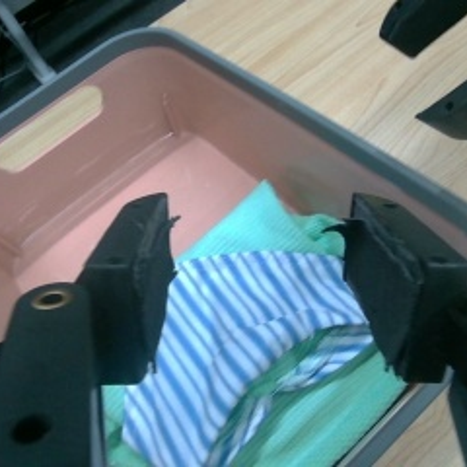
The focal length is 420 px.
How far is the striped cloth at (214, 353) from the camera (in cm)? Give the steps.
Physical size ≈ 13.7 cm
Edges: (125, 429), (330, 257)
Apparent size = √((330 − 125)² + (429 − 257)²) = 268 px
Distance from the camera = focal length × physical size / apparent size = 420 × 13.7 / 268 = 21.5 cm
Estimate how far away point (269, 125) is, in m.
0.23
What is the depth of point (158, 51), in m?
0.28
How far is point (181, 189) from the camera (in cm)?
30.7
